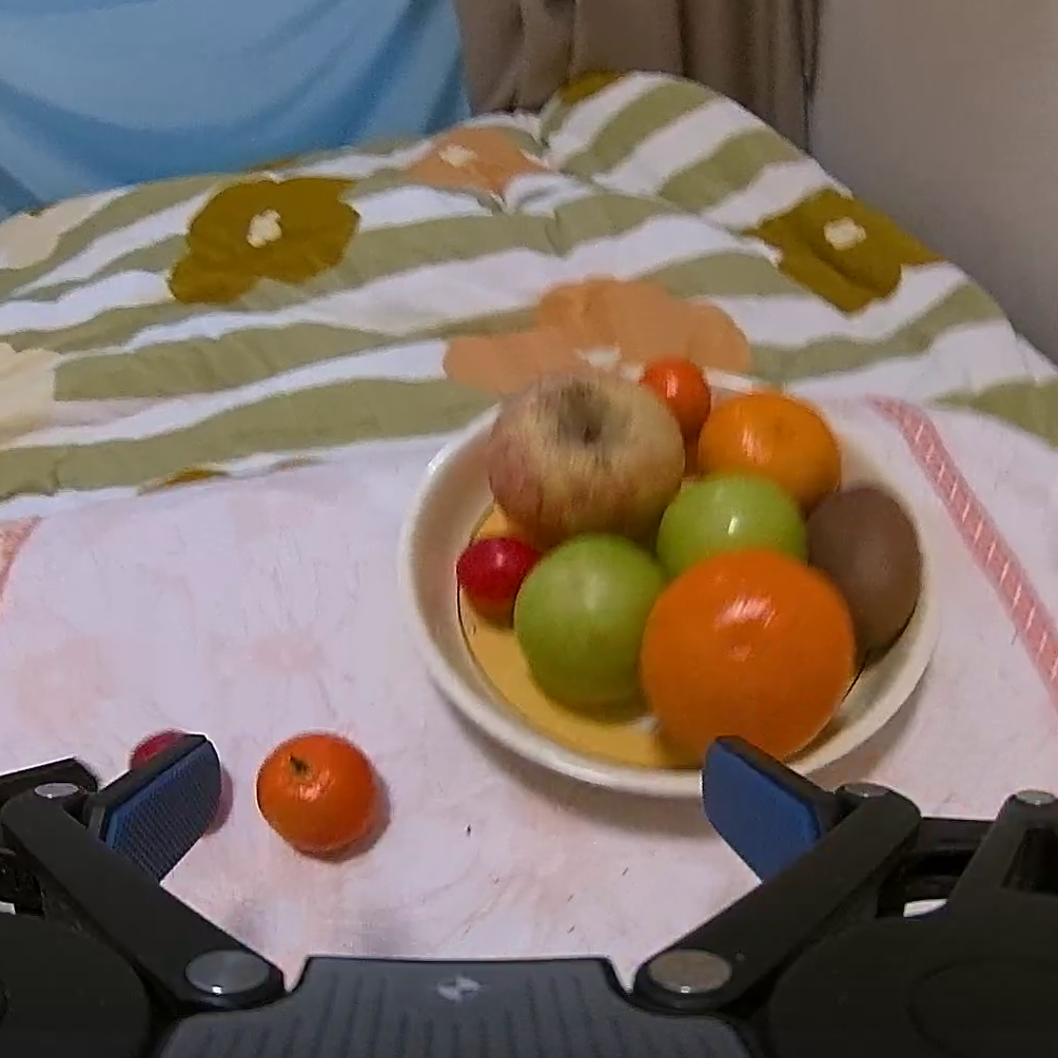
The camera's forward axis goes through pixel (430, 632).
Hey, could you tell me where the apple sits relative to the gripper camera? Give me x, y, z in cm, with the axes defined as x right, y down, z forward.
4.5, -3.3, 26.4
position of the kiwi wrt camera, x right, y down, z forward, units cm?
14.0, -0.1, 24.2
Where in 3D space is the small tangerine, relative to the camera? Use the camera axes x right, y down, z forward and give the answer in cm.
-4.1, 7.1, 23.1
